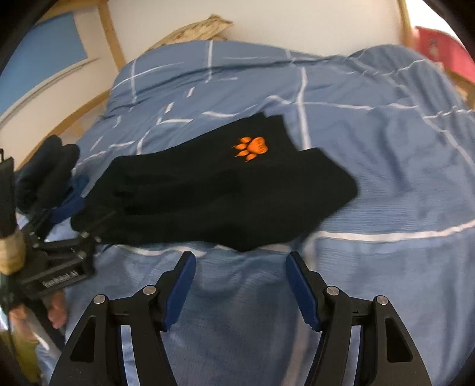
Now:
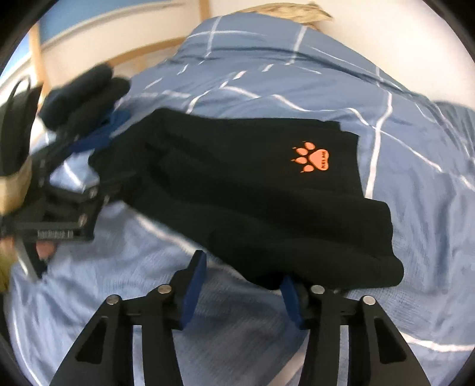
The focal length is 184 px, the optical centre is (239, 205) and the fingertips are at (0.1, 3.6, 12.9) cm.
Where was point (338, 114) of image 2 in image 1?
[261, 105]
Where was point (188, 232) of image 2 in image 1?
[174, 238]
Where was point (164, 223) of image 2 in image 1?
[157, 242]
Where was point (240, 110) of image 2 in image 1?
[180, 136]
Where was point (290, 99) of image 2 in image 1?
[218, 111]
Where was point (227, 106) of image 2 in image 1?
[169, 137]
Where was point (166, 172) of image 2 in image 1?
[141, 204]
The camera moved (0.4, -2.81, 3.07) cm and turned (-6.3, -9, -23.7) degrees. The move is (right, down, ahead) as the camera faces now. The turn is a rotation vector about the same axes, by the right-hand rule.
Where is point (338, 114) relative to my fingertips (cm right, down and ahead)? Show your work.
Match in image 1: (261, 105)
Lens distortion: too large to triangulate
Depth ≈ 22.6 cm
Right of the camera ≈ 15.1 cm
Down from the camera ≈ -13.9 cm
From the fingertips = (right, down, depth) - fingertips = (15.1, -13.9, 22.6) - (0.1, 3.6, 12.9) = (15.0, -17.5, 9.7) cm
If I closed now, would that point be between the fingertips? no
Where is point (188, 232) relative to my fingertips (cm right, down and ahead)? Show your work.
Match in image 1: (174, 238)
Lens distortion: small
Corrected for the turn = (174, 238) rotated by (6.3, 9, 23.7) degrees = (201, 195)
Shift in y = 195 - 232 = -37 px
Pixels from centre = 195 - 205 = -10 px
Depth = (focal length × move down - pixels from centre × move ahead) / shift = (184 × (-2.81) - (-10) × 3.07) / (-37) = (-517.04 - (-30.7)) / (-37) = -486.34 / (-37) = 13.1 cm
Right of the camera ≈ -3.8 cm
Down from the camera ≈ 2.0 cm
From the fingertips = (right, down, depth) - fingertips = (-3.8, 2.0, 13.1) - (0.1, 3.6, 12.9) = (-3.9, -1.6, 0.2) cm
If I closed now, would that point be between the fingertips? maybe
